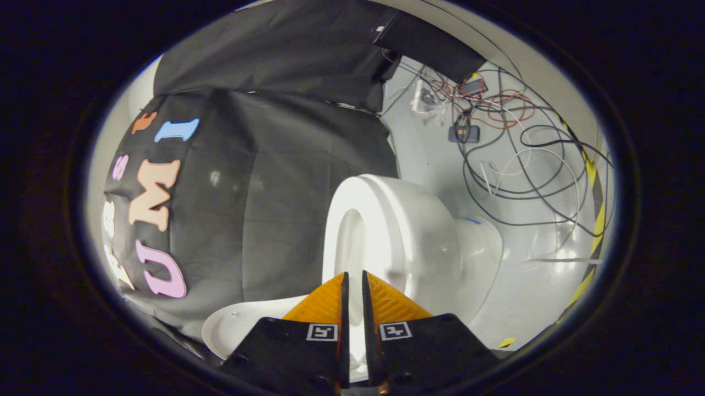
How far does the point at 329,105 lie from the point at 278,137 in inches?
14.62

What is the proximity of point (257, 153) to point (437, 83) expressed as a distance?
78.4 centimetres

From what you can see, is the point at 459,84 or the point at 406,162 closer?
the point at 459,84

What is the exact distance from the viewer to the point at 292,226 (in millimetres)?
657

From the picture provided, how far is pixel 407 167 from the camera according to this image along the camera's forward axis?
2.256ft

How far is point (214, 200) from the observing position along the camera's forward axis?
1.767ft

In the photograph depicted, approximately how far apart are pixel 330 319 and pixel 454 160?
21.24 inches

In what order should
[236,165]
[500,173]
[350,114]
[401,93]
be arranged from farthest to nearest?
1. [350,114]
2. [401,93]
3. [236,165]
4. [500,173]

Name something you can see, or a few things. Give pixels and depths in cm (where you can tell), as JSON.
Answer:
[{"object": "black cloth wall", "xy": [275, 220], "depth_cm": 63.5}, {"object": "pale floor", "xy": [540, 285]}]

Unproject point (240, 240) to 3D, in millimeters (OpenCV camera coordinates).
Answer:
(-430, 148, 557)

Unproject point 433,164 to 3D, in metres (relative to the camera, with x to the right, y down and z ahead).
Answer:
(0.257, -0.155, 0.550)

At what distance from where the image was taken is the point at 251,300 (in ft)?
1.656

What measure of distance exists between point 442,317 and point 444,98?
25.95 inches

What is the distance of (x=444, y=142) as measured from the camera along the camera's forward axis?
49.5 centimetres

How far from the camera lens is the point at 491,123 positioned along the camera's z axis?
0.320 m

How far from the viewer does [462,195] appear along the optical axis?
43.8 cm

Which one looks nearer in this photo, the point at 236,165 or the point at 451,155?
the point at 451,155

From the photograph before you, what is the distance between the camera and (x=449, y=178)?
0.485 meters
